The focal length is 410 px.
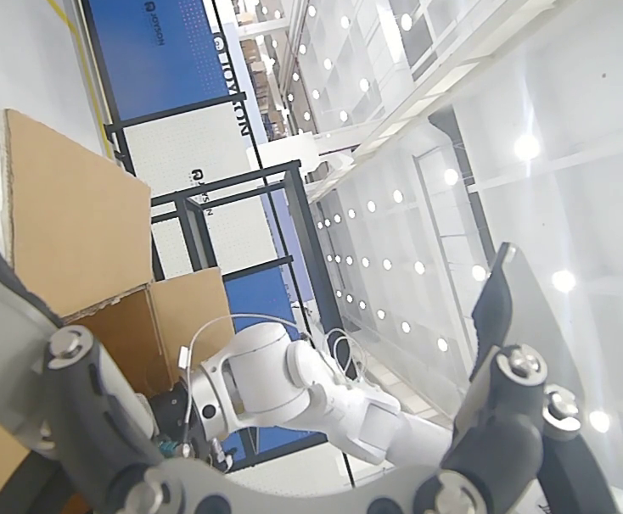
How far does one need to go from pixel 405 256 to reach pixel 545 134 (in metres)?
2.990

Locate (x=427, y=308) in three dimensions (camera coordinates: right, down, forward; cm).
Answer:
(189.8, 83.8, 677.8)

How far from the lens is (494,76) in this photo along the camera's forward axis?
5025 millimetres

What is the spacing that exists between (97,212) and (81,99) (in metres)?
2.902

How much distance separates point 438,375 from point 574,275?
2.848 meters

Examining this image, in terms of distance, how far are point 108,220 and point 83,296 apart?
0.081m

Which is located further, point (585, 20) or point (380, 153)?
point (380, 153)

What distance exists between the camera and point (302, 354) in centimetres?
46.3

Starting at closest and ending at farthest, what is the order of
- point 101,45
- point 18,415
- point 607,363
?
point 18,415
point 101,45
point 607,363

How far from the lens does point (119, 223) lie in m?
0.361

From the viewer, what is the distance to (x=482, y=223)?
5.659 meters

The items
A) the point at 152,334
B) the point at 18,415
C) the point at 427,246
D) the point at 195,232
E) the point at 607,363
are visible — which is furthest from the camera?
the point at 427,246

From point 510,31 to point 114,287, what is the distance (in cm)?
548.4

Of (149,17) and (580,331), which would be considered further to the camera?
(580,331)

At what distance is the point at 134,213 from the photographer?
40.9 cm

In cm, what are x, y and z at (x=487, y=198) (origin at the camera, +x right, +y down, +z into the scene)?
(235.6, -77.6, 542.8)

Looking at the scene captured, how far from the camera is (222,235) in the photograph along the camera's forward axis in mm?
3129

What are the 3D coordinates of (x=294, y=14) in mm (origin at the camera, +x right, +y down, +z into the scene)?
(-243, -3426, 5490)

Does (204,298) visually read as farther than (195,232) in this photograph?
No

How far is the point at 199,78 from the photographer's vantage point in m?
3.044

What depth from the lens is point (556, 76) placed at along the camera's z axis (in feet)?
14.312

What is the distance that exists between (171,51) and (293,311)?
7.336 ft

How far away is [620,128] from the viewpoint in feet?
12.923
